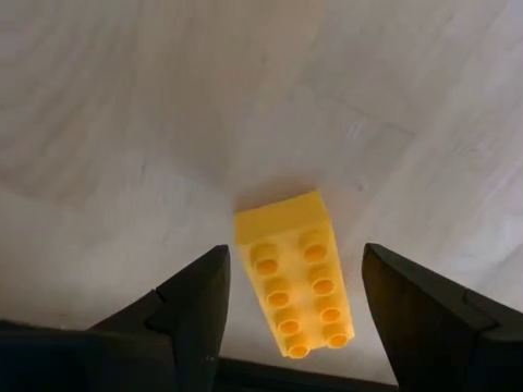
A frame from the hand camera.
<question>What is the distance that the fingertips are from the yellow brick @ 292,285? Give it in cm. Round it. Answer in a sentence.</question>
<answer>Right now, the yellow brick @ 292,285 is 2 centimeters from the gripper tips.</answer>
